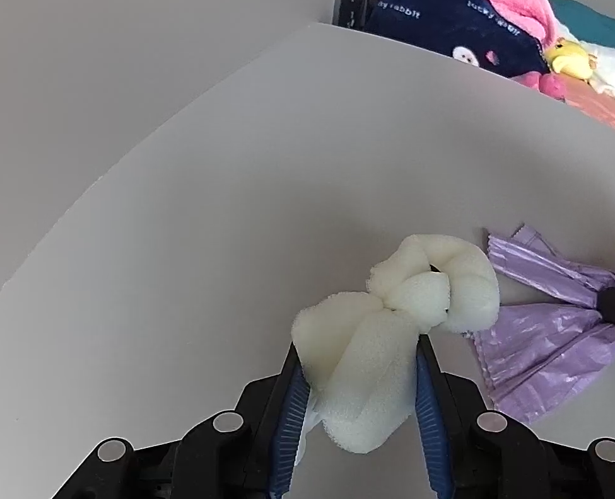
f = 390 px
distance camera the spot at pixel (163,230)
Answer: About 19.6 centimeters
5 centimeters — is the spot at pixel (259,465) closer than that to the camera? Return a boolean.
Answer: False
Need to know how much deeper the spot at pixel (570,99) is than the spot at pixel (423,272).
Answer: About 83.5 centimeters
Report the depth value at the spot at pixel (425,324).
Answer: About 11.0 centimeters
Which is the closer of the two, the spot at pixel (452,385) or the spot at pixel (431,208)?
Answer: The spot at pixel (452,385)
